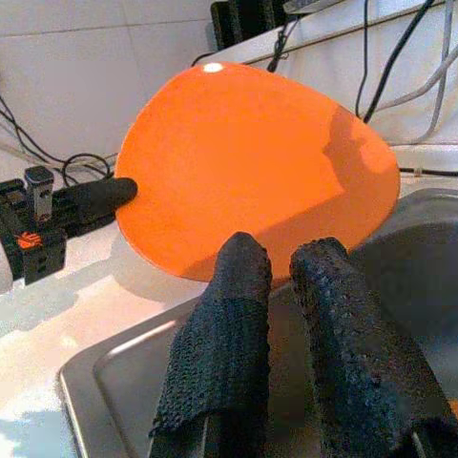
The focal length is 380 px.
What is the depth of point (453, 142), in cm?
47.0
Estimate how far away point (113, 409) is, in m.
0.209
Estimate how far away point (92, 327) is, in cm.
30.3
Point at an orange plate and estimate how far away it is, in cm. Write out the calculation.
Pixel: (236, 148)
Opposite edges: (127, 136), (372, 231)
Size in pixels = sqrt((372 - 127)**2 + (231 - 136)**2) = 263 px
Actual size ~ 22.2 cm
Distance = focal length * actual size / size in pixels = 380 * 22.2 / 263 = 32.1 cm
